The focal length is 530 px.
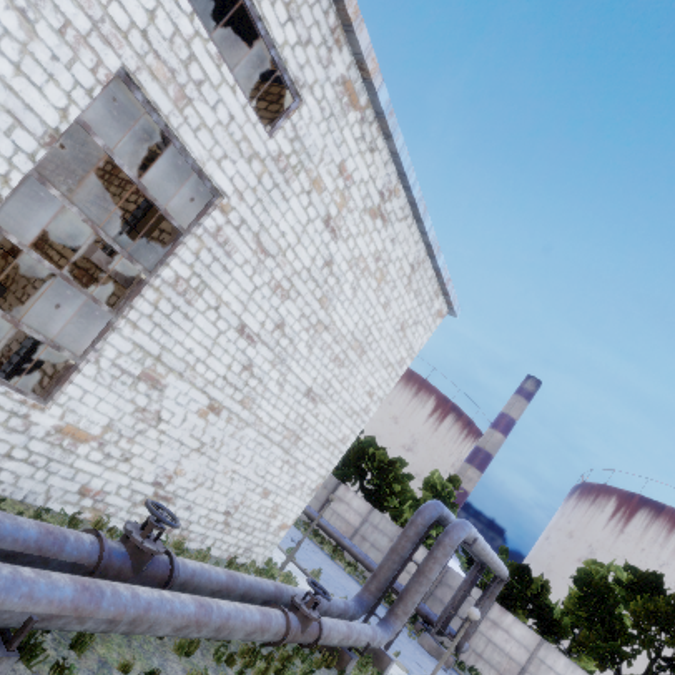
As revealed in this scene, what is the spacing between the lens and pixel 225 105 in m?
9.49

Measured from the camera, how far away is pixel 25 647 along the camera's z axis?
19.5 feet

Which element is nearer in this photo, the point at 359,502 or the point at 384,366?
the point at 384,366

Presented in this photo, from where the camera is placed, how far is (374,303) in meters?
15.7

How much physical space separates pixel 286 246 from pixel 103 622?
27.3 ft

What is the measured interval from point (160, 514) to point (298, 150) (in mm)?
7627

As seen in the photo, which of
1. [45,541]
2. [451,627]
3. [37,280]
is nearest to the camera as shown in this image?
[45,541]

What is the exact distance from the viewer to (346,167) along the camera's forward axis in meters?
12.5

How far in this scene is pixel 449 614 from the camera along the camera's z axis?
25736mm

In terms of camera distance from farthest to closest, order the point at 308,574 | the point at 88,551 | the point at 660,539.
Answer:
the point at 660,539
the point at 308,574
the point at 88,551

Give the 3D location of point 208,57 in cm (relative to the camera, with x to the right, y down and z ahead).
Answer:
(-218, -464, 890)

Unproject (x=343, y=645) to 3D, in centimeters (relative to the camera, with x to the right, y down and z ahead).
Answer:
(10, 753, 1272)

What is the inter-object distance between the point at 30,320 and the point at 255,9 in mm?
8385

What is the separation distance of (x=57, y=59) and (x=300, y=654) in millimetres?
12796

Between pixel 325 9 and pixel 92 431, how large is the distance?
30.3 ft

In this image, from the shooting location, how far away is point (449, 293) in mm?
18251

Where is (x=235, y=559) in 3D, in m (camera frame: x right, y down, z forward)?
(-2.94, 6.31, 14.63)

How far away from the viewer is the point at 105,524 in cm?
1079

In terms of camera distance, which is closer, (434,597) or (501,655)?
(501,655)

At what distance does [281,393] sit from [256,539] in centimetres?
539

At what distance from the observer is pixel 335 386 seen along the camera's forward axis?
52.3ft

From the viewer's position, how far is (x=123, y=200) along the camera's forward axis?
13.1 metres

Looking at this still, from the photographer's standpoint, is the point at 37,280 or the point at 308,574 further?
the point at 308,574
